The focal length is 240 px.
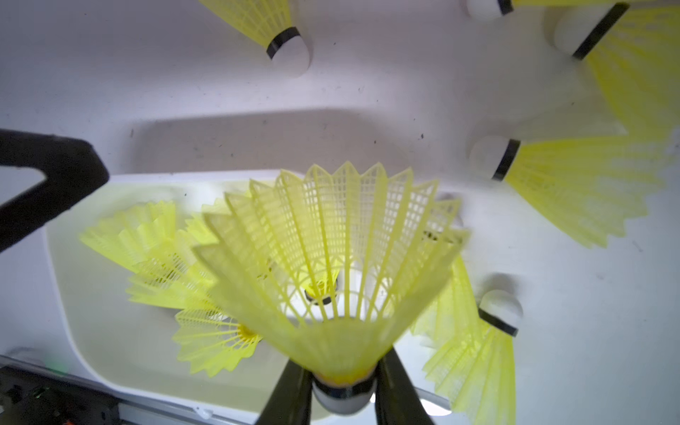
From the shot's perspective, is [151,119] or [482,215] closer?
[482,215]

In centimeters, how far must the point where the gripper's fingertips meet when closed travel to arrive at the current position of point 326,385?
2.7

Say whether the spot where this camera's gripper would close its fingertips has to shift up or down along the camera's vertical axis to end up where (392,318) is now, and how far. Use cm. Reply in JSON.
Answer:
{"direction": "up", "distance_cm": 2.1}

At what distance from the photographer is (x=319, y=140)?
0.186 metres

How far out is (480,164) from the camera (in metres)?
0.164

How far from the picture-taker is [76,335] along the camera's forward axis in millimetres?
193

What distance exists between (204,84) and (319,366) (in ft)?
0.708

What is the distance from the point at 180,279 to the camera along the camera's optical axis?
190mm

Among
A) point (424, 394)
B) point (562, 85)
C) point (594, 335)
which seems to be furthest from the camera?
point (424, 394)

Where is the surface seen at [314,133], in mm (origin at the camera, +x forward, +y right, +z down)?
(185, -19, -56)

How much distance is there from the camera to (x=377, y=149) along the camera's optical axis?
0.179 m

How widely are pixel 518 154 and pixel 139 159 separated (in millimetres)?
305

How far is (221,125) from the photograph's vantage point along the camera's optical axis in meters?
0.199

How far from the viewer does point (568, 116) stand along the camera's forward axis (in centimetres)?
15.3

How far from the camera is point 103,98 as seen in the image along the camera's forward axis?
21.7 cm

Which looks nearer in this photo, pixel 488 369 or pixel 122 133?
pixel 488 369

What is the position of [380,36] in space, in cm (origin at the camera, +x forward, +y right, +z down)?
(16.5, 2.9, -11.3)

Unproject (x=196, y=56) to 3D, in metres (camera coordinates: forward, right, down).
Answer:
(0.193, -0.116, -0.117)

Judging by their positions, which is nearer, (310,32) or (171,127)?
(310,32)

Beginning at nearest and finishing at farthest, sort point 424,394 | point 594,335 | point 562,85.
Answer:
1. point 562,85
2. point 594,335
3. point 424,394

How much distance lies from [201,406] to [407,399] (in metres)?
0.201

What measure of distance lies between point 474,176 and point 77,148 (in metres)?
0.204

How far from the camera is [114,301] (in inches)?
8.54

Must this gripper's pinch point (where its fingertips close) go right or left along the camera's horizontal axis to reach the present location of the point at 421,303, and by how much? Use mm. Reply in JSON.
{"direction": "right", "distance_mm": 26}

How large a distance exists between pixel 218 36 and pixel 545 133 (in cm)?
24.6

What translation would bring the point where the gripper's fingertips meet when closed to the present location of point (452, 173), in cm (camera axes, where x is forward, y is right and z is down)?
(7.7, 8.1, -7.6)

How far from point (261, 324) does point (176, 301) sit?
161mm
